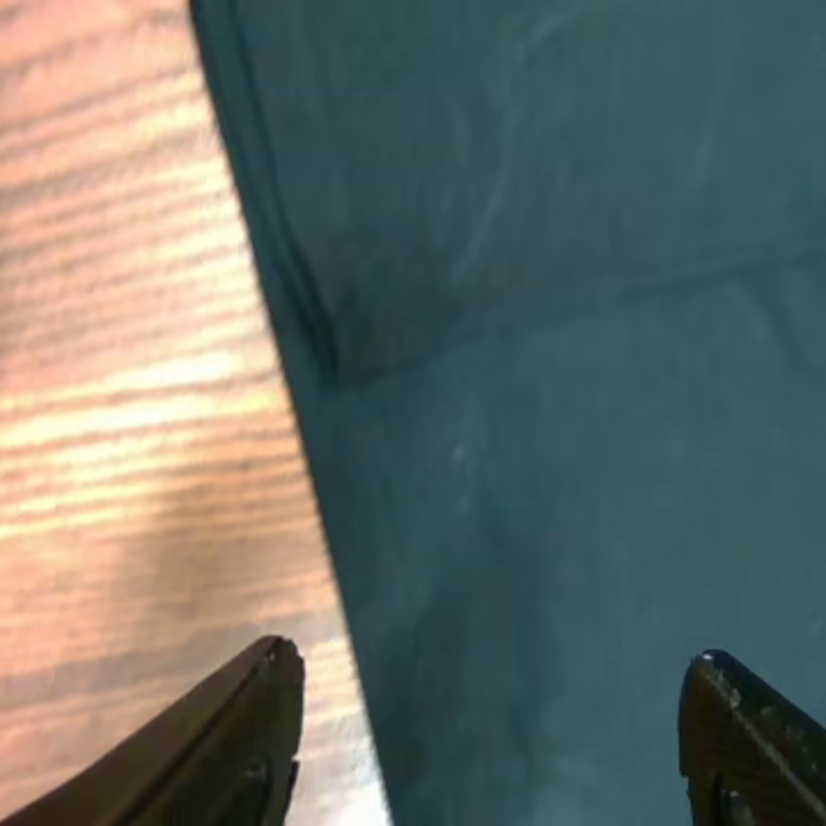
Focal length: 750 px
right shift needed to reach the black fabric seen at (742, 274)? (yes/no)
yes
Find the gripper-frame vertical offset from the pointing axis to the black fabric seen at (742, 274). No need to be exact.
1 cm up
What's the camera's distance to the black fabric seen at (742, 274)? No need to be exact.
23 cm
